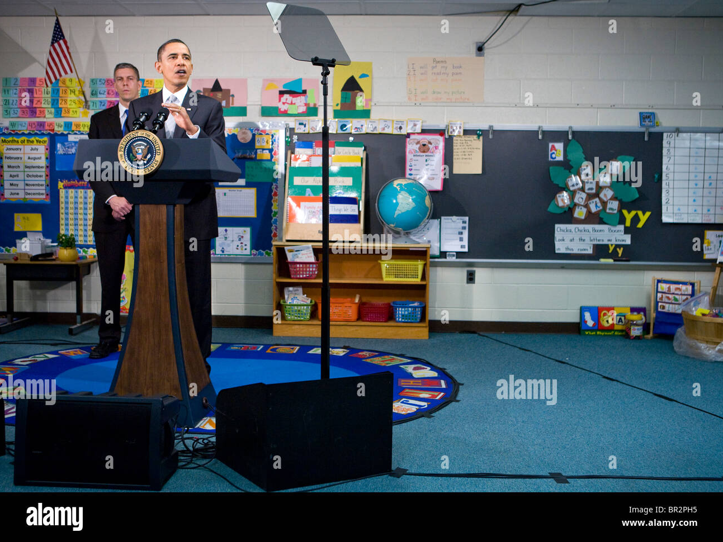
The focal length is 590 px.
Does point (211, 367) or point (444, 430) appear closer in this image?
point (444, 430)

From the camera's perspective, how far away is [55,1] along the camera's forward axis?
4.50 meters

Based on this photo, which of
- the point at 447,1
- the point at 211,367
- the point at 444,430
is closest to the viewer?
the point at 444,430

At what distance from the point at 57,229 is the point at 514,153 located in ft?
12.5

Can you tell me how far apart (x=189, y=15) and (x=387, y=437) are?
13.4 feet

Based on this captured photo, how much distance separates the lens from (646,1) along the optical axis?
4.32 m

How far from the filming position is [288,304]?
4.58 metres

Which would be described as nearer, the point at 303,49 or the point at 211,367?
the point at 303,49

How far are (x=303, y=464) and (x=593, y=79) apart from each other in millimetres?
4096

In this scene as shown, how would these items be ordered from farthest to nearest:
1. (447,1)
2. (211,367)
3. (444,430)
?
(447,1)
(211,367)
(444,430)

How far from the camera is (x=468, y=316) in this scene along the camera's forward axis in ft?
15.9

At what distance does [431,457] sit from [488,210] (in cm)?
294

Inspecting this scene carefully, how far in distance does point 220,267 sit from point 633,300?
3410mm

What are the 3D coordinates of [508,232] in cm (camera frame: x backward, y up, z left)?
(-477, 32, -119)

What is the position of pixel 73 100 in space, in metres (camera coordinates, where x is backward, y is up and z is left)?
(-4.77, 1.39, 2.35)

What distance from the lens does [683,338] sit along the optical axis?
410 cm

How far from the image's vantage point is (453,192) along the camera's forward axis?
4.75 metres

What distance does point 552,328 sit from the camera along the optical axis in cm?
482

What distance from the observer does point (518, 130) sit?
471 centimetres

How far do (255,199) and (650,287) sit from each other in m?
3.30

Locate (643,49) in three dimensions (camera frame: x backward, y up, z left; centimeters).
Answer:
(-466, 177, -224)

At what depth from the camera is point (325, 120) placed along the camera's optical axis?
2059 mm

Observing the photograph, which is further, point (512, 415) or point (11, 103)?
point (11, 103)
